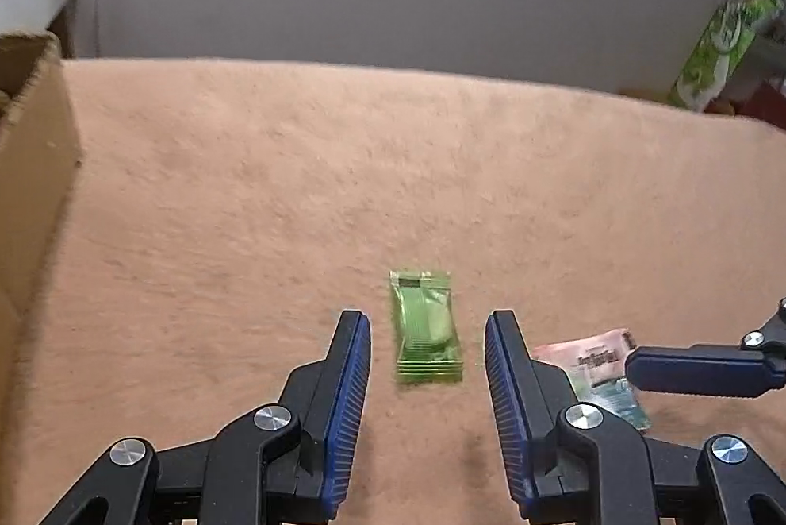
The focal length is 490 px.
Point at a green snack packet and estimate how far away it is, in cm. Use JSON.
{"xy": [426, 337], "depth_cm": 17.5}
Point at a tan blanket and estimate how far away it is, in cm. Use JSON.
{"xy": [357, 165], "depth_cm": 23.2}
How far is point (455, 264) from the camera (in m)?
0.206
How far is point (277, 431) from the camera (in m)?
0.074
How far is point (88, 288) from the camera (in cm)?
15.2
